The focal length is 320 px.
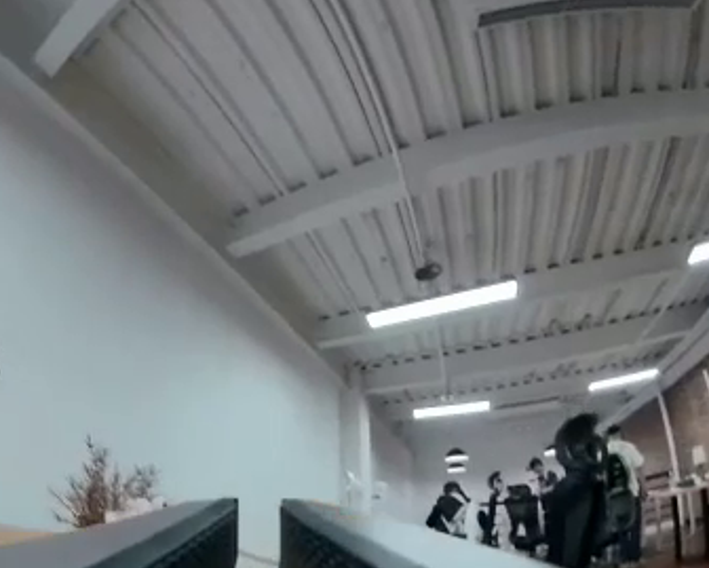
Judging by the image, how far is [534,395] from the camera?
5042mm

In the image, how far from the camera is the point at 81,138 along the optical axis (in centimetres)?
131.8

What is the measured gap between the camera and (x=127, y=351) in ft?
4.306

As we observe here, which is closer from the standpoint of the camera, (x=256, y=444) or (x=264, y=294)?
(x=256, y=444)

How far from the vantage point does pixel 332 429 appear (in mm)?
3721

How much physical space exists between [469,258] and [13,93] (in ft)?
11.587

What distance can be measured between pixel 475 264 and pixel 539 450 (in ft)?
12.362

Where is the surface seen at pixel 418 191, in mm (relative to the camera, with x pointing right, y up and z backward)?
(417, 590, -2111)

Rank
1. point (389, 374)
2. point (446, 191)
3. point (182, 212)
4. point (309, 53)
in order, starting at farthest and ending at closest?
1. point (389, 374)
2. point (446, 191)
3. point (182, 212)
4. point (309, 53)

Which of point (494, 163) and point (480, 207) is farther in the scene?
point (480, 207)

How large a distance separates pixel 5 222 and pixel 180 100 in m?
1.265

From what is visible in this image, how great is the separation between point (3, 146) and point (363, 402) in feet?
15.129

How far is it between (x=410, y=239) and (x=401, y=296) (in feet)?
2.776

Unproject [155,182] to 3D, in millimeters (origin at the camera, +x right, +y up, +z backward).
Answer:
(-1195, 692, -1735)

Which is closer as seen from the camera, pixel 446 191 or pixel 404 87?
pixel 404 87

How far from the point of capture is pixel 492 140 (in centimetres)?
195.3

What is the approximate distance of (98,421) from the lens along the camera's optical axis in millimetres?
1026

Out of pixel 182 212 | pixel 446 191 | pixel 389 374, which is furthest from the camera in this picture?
pixel 389 374

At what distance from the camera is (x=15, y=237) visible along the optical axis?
0.880 meters

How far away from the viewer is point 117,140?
1503 millimetres

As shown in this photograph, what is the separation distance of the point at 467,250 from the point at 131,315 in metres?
2.749

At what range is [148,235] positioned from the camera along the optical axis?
5.551 ft

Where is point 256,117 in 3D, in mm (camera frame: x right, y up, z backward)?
(-557, 1070, -1887)
